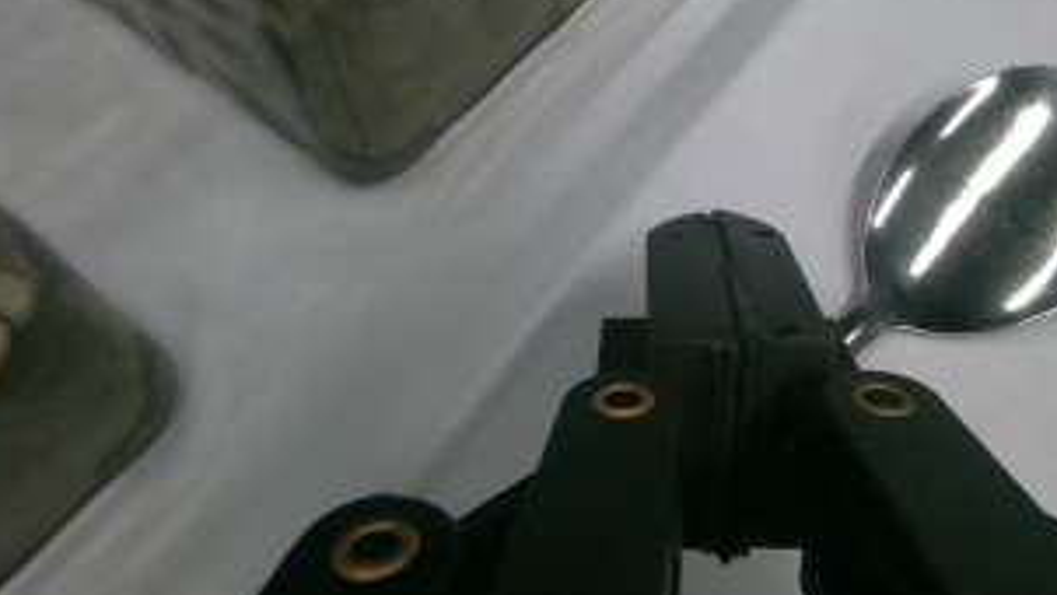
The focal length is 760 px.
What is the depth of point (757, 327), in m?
0.074
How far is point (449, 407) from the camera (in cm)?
10.5
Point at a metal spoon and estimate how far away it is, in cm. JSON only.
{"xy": [1006, 201], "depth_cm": 11.4}
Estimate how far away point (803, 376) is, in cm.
7.3
